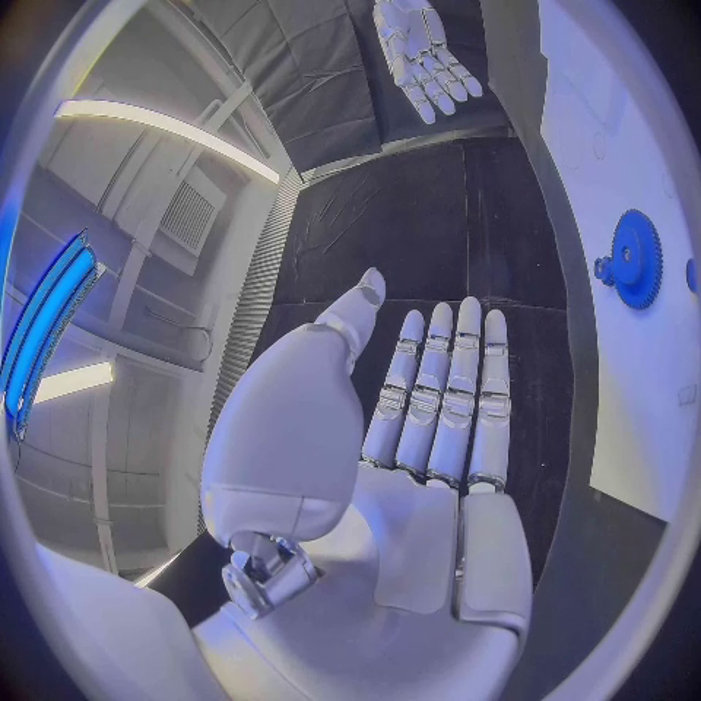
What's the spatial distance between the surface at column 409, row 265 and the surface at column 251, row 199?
1.936 m.
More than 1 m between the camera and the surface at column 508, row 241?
No.
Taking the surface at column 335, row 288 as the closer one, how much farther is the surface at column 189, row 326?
0.613 m.
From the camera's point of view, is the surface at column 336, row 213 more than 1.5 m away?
No.
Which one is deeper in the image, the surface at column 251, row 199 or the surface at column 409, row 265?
The surface at column 251, row 199.
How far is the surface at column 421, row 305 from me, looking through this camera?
0.691 m.
